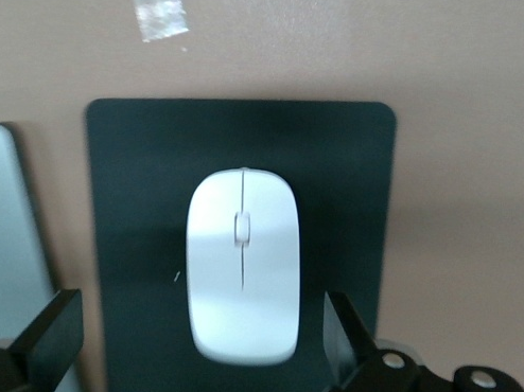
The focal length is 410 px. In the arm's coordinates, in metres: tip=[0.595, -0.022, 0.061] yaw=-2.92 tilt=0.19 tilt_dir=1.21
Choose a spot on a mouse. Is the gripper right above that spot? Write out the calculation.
Mouse: pixel (243, 262)
Where the gripper would land: (221, 237)
Error right in the image ~ 0.011 m
Error up in the image ~ -0.014 m
Image right, in the arm's axes = (cos(yaw), sin(yaw)) = (cos(-2.92), sin(-2.92)) = (-0.976, -0.220)
Image up, in the arm's axes = (-sin(yaw), cos(yaw)) = (0.220, -0.976)
Move = error right * image right + error up * image up = 0.011 * (-0.976, -0.220) + (-0.014) * (0.220, -0.976) = (-0.014, 0.011) m
New position = tip + move = (0.595, -0.022) + (-0.014, 0.011) = (0.581, -0.011) m
Length of the move = sqrt((-0.014)**2 + 0.011**2) = 0.018 m
Lined up (within 0.02 m)? 0.018 < 0.02, so yes
